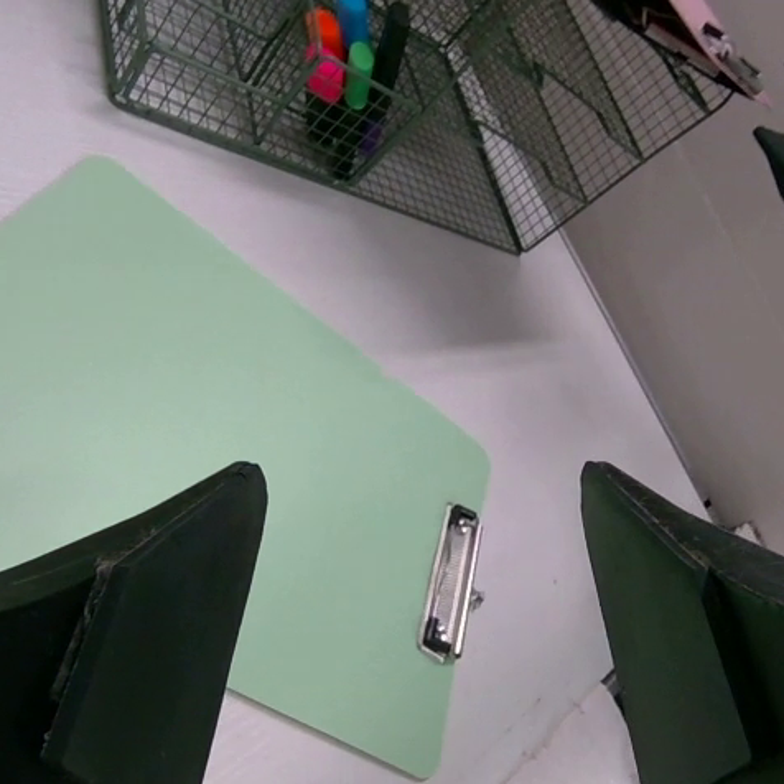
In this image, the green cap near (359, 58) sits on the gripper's left.
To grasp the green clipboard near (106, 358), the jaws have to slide left.
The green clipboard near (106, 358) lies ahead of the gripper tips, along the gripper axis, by 12 cm.
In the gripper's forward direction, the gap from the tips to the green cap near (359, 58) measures 34 cm.
